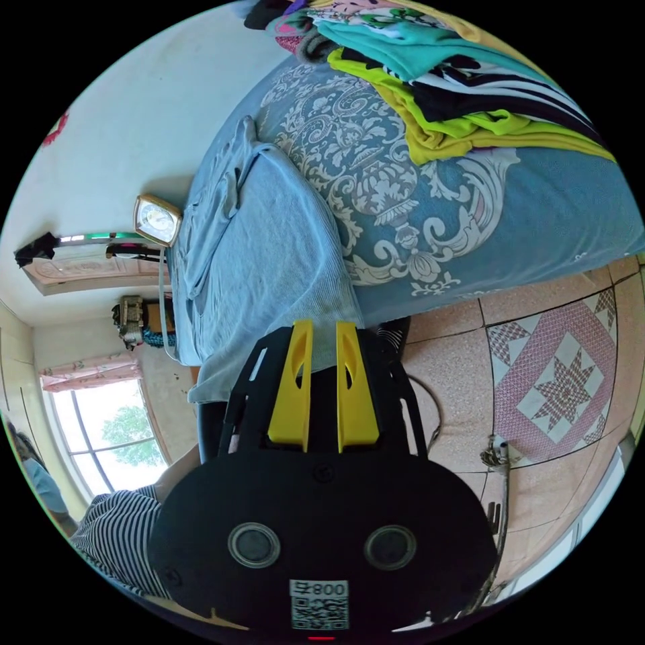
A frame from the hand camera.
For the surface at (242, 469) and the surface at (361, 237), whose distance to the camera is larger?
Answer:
The surface at (361, 237)
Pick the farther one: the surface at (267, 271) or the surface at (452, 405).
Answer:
The surface at (452, 405)
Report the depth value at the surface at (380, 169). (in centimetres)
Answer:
18.3 centimetres
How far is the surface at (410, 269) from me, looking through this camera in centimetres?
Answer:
19.8 centimetres
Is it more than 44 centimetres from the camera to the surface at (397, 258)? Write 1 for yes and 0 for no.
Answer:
0
